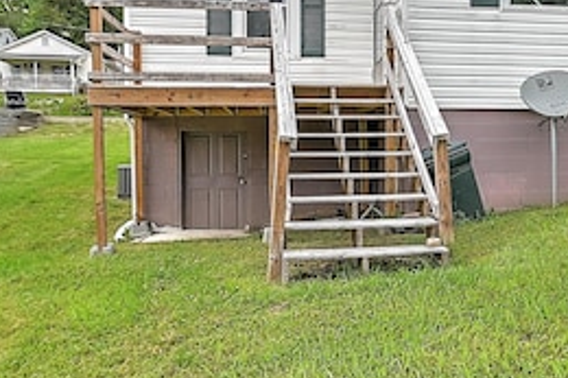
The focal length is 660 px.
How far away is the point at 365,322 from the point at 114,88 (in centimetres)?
432

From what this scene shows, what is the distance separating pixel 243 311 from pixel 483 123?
4443 millimetres

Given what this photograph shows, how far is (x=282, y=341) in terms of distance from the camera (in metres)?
3.97

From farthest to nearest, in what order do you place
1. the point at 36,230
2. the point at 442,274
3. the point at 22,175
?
the point at 22,175
the point at 36,230
the point at 442,274

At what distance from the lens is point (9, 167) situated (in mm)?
16175

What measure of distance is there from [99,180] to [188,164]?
6.73 feet

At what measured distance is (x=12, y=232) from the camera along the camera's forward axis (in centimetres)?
909

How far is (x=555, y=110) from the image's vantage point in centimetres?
736

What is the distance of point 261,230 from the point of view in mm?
8867

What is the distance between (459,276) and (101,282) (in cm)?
304

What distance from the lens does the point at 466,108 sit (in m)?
7.76

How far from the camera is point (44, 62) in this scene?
138 ft

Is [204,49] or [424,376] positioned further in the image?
[204,49]

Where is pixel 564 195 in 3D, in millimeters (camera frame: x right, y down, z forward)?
(3527, 81, 7918)

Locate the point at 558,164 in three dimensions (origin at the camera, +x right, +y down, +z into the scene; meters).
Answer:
(3.44, -0.30, 7.90)

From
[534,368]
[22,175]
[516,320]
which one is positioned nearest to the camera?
[534,368]

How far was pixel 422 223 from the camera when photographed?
17.8ft

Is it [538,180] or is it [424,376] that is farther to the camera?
[538,180]

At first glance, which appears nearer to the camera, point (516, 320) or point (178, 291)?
point (516, 320)

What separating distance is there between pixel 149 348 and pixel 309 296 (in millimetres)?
1199

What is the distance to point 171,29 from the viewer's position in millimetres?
9243

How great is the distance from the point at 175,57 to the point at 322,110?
7.69 ft

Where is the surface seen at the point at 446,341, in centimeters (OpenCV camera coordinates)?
(92, 85, 363)
